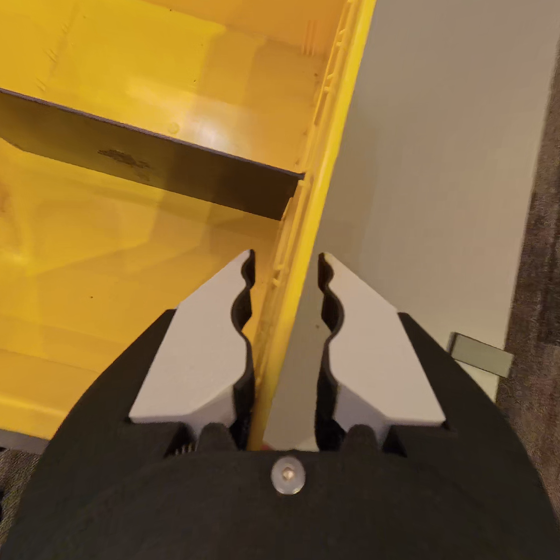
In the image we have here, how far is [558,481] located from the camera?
2.868 ft

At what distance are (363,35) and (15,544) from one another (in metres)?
0.166

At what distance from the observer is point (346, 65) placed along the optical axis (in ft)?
0.349

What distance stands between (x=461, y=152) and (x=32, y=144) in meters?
0.295

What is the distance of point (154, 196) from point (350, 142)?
147mm

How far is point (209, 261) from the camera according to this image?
19.5 centimetres

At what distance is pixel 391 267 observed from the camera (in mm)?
203

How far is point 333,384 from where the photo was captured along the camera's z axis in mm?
70

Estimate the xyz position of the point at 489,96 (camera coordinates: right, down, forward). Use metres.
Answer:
(0.164, -0.143, 0.217)

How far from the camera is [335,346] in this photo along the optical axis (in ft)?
0.263

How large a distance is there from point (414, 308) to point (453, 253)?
0.169 ft

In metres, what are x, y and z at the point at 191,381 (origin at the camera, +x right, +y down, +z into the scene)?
(-0.022, 0.025, 0.071)

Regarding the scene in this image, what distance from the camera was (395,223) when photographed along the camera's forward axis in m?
0.206

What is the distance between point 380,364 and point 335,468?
0.103 ft

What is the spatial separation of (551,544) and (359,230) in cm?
17.9

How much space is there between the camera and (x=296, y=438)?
190mm

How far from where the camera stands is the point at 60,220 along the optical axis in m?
0.193

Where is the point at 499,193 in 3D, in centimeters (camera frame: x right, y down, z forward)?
(16.7, -6.5, 21.0)
